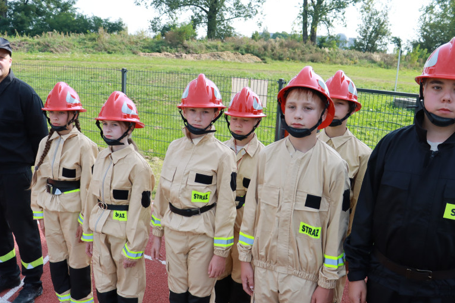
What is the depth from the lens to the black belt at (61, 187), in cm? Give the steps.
Edges: (46, 186), (80, 187)
Physical size across the line of sight ≈ 33.7 cm
Apparent size = sqrt((80 - 46)^2 + (187 - 186)^2) = 34 px
Focal length ≈ 430 px
Distance from the camera = focal length * physical size / apparent size = 430 * 33.7 / 34 = 426.2 cm
